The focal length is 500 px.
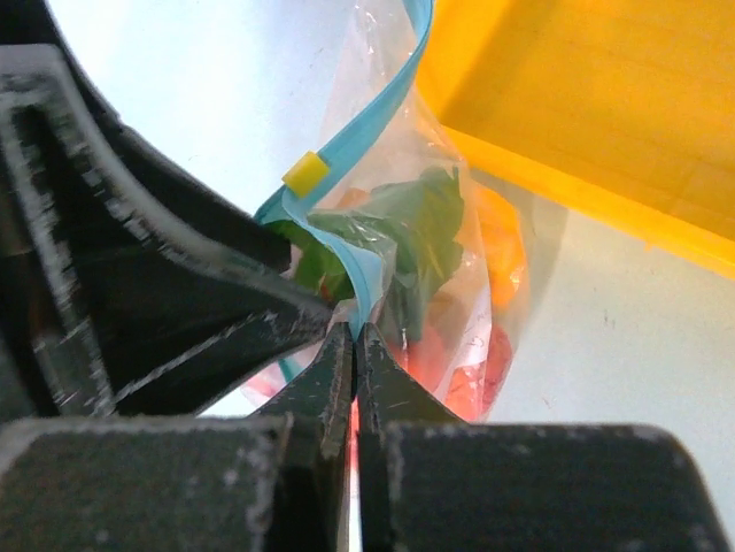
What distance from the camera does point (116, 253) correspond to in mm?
111

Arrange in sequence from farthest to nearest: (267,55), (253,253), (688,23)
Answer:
(267,55)
(688,23)
(253,253)

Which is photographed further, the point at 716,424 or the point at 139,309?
the point at 716,424

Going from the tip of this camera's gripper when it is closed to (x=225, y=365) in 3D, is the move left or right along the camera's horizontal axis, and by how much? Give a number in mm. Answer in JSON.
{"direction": "left", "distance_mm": 39}

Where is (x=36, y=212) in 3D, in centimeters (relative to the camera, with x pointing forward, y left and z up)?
(9.4, 6.4, 1.2)

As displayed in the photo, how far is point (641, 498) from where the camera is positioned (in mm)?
32

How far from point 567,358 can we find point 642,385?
42 millimetres

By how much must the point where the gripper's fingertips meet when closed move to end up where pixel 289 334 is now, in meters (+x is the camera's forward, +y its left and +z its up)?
(0.008, 0.021, -0.001)

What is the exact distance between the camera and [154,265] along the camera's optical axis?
11.8 centimetres

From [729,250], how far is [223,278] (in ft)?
0.769

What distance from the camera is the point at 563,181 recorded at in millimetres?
267

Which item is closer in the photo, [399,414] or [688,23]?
[399,414]

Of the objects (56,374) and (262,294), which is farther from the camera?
(262,294)

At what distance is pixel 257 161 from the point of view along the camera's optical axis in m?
0.432

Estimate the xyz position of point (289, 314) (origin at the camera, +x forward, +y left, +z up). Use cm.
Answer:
(15.3, 2.4, -1.2)

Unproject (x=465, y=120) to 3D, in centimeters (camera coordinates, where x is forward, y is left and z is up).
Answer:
(36.6, -7.2, 11.5)

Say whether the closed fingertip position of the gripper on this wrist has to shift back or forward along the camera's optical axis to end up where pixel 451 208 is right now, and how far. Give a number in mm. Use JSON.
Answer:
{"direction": "forward", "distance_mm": 44}

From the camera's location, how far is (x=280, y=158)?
1.389 feet

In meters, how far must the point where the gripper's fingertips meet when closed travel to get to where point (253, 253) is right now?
0.061

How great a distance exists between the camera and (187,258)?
11.6cm

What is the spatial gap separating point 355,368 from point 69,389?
2.62 inches

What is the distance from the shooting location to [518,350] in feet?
1.037

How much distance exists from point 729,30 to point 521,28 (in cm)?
12.8

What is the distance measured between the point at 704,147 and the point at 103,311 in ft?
1.100

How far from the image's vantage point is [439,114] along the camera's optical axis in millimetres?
370

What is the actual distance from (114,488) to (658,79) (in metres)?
0.380

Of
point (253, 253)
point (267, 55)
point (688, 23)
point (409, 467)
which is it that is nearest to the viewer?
point (409, 467)
